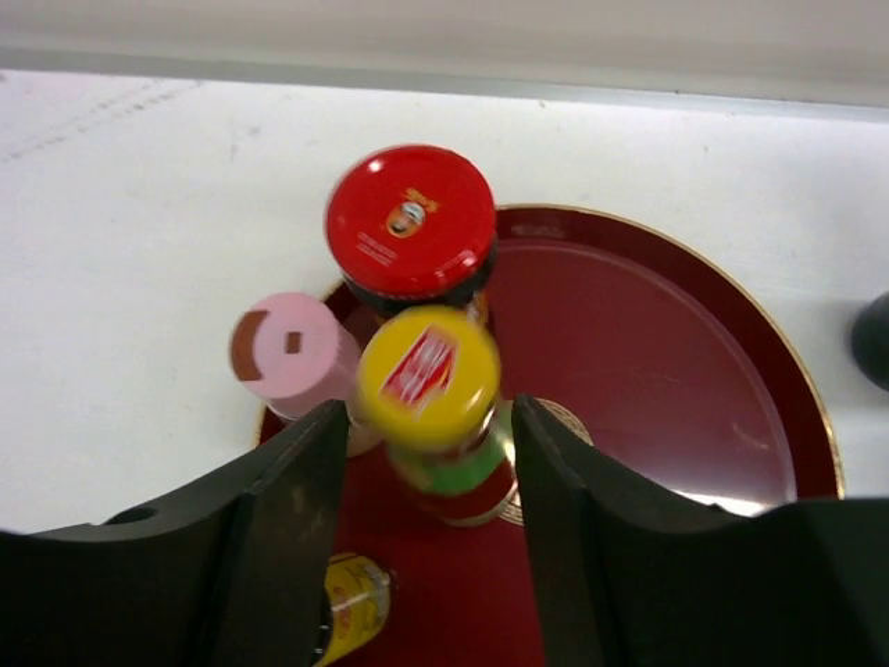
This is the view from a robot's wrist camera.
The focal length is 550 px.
<question>How far left or right should I steer the arm to line up with the pink-capped jar at [295, 355]?
A. left by 0.06 m
B. right by 0.06 m</question>
<answer>A</answer>
<question>How far the fingers are from the red-capped jar at [410, 223]?
A. 0.13 m
B. 0.21 m
C. 0.05 m
D. 0.08 m</question>
<answer>D</answer>
<question>How far ahead of the fingertips is the pink-capped jar at [295, 355], measured along the gripper's pointing direction?
A. 0.10 m
B. 0.06 m</question>
<answer>B</answer>
